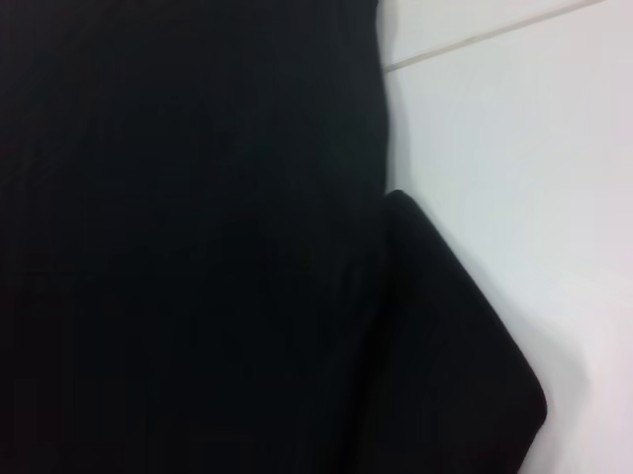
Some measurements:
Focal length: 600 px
Depth to the point at 547,208, please. In cm, please. Use a full sentence.
Measured from the camera, the point at 547,208 is 23.7 centimeters away.
Let me know the depth of the point at 597,17. In cm, please. Use a full sentence.
The point at 597,17 is at a depth of 26.8 centimeters.
Estimate how far from the lens the point at 579,444 is. In cm, please. Use a full sentence.
Seen from the camera, the point at 579,444 lies at a depth of 19.4 centimeters.
Distance, the point at 563,207 to the point at 579,444 in cm? Use a full sentence.
The distance separating the point at 563,207 and the point at 579,444 is roughly 8.9 centimeters.
What is the distance between the camera and the point at 563,207 in cm? Use a full sentence.
The distance between the camera and the point at 563,207 comes out to 23.4 centimeters.
At what distance from the camera does the point at 356,437 appear in cm? Use a full sentence.
In this image, the depth of the point at 356,437 is roughly 23.0 centimeters.
Which is closer: the point at 464,390, the point at 364,51? Use a full sentence.
Of the point at 464,390 and the point at 364,51, the camera is closer to the point at 464,390.
